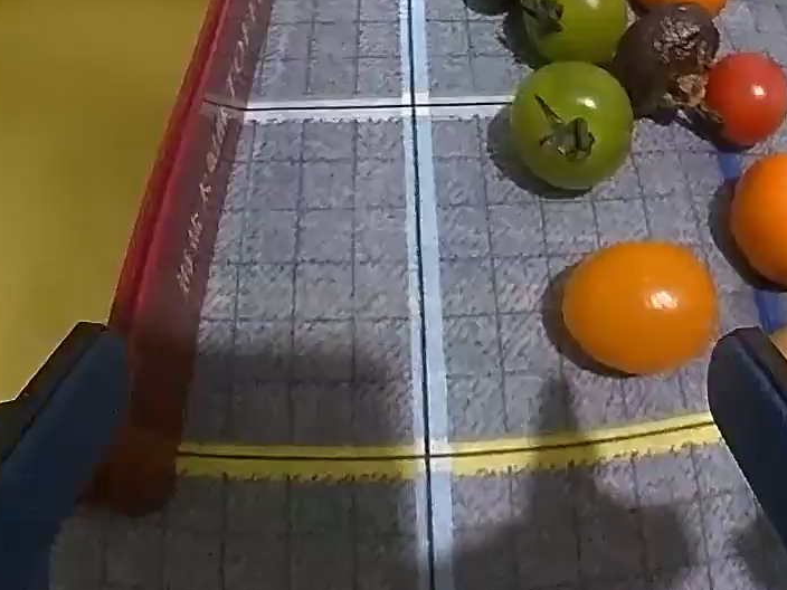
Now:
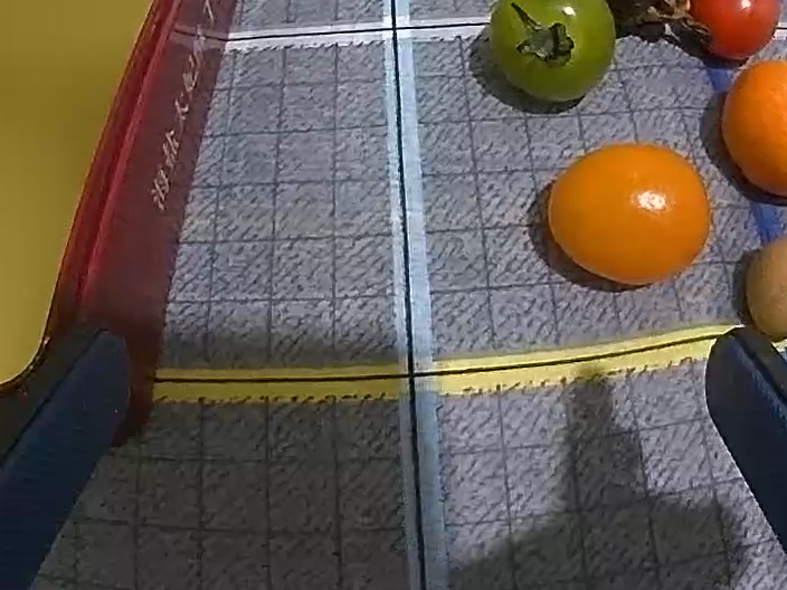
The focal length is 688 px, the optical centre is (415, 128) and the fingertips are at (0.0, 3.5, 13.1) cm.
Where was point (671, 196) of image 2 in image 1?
[680, 286]
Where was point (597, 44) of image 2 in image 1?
[616, 137]
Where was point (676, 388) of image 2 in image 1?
[677, 470]
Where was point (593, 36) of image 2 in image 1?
[612, 129]
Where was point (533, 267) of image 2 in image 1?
[545, 353]
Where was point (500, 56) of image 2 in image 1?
[519, 143]
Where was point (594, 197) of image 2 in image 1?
[606, 287]
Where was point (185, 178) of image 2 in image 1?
[206, 253]
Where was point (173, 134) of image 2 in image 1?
[196, 215]
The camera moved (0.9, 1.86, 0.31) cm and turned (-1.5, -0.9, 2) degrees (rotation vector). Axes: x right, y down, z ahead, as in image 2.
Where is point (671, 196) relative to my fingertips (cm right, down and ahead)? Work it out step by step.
In image 1: (680, 286)
Lens distortion: too large to triangulate
Depth: about 15.1 cm
Right of the camera: about 5.9 cm
Down from the camera: about 1.6 cm
From the fingertips = (right, down, depth) - fingertips = (5.9, 1.6, 15.1) - (0.0, 3.5, 13.1) = (5.9, -1.9, 2.0) cm
Is that point where the fingertips would close? no
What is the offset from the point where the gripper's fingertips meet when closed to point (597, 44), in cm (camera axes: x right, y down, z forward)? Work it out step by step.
In image 1: (616, 137)
Lens distortion: small
Corrected for the turn = (616, 137) rotated by (1.5, 0.9, -2) degrees = (628, 112)
Shift in y = 112 - 44 = 68 px
Pixels from centre = 112 - 128 = -16 px
Depth = (focal length * move down - pixels from centre * move ahead) / shift = (688 * 1.86 - (-16) * 0.31) / 68 = (1279.68 - (-4.96)) / 68 = 1284.64 / 68 = 18.9 cm
Right of the camera: about 5.1 cm
Down from the camera: about -2.4 cm
From the fingertips = (right, down, depth) - fingertips = (5.1, -2.4, 18.9) - (0.0, 3.5, 13.1) = (5.1, -5.9, 5.8) cm
Is that point where the fingertips would close? no
